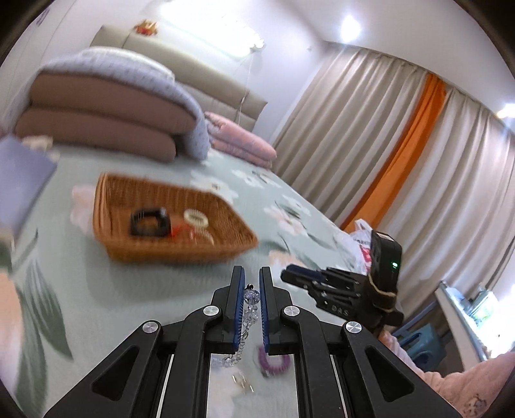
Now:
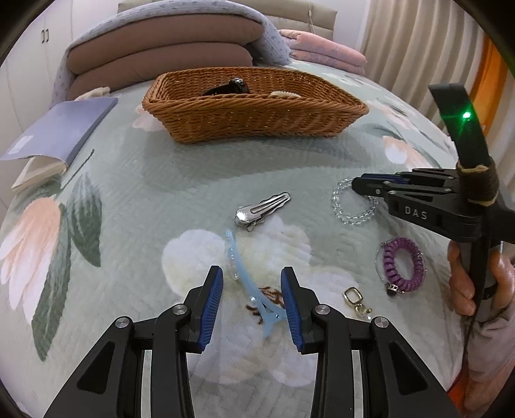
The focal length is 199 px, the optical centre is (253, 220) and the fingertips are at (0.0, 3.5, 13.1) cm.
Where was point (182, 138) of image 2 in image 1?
[117, 258]
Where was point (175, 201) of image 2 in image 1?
[116, 315]
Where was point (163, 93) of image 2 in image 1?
[105, 208]
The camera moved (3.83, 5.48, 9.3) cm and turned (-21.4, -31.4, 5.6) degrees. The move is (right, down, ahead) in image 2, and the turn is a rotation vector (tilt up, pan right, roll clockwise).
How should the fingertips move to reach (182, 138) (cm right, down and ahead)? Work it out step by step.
Same point in image 1: (117, 258)
Lens distortion: too large to triangulate
Depth ≈ 19.8 cm
Right of the camera ≈ -7.8 cm
Down from the camera ≈ -9.1 cm
From the fingertips = (right, down, depth) - fingertips = (-7.8, -9.1, 19.8) - (0.0, 3.5, 13.1) = (-7.8, -12.6, 6.7) cm
Is that point where the fingertips would close? no
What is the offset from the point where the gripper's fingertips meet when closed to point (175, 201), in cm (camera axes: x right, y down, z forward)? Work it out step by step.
Same point in image 1: (116, 315)
Lens distortion: too large to triangulate
Depth ≈ 16.1 cm
Right of the camera ≈ -6.7 cm
Down from the camera ≈ -1.6 cm
From the fingertips = (right, down, depth) - fingertips = (-6.7, -1.6, 16.1) - (0.0, 3.5, 13.1) = (-6.7, -5.1, 3.0) cm
Is that point where the fingertips would close? no
